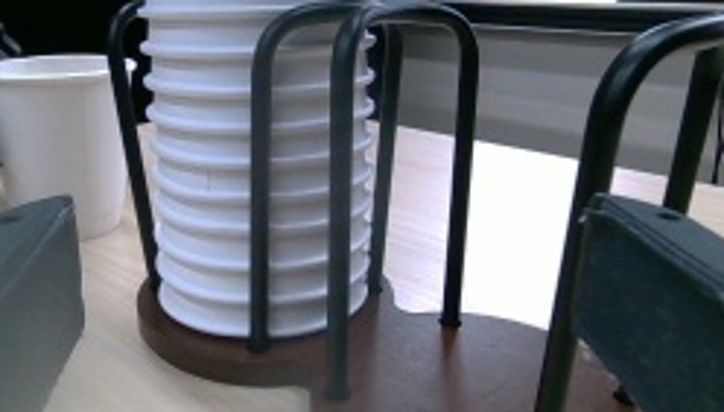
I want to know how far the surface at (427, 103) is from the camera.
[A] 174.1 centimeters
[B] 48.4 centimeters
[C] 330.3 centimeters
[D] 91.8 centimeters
A
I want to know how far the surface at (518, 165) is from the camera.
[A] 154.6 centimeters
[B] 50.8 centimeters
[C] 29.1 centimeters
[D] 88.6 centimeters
B
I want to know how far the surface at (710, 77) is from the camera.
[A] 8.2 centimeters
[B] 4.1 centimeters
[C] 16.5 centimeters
C
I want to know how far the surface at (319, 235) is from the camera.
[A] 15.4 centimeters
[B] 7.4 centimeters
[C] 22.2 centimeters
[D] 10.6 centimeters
C
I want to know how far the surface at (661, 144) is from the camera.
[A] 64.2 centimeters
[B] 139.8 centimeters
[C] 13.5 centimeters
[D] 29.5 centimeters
B
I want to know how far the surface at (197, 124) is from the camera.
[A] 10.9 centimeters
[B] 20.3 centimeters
B
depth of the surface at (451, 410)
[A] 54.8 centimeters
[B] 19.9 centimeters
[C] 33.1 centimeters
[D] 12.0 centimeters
B
